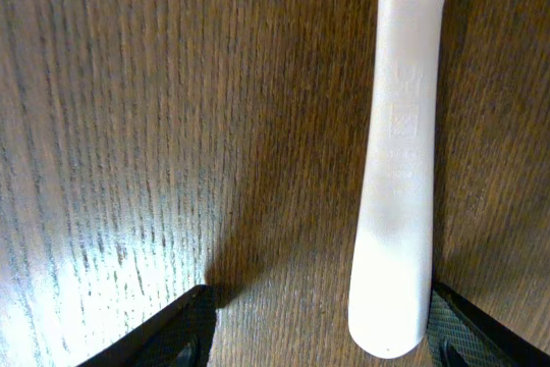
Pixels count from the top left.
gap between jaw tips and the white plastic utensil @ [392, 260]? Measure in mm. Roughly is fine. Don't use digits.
twenty-six millimetres

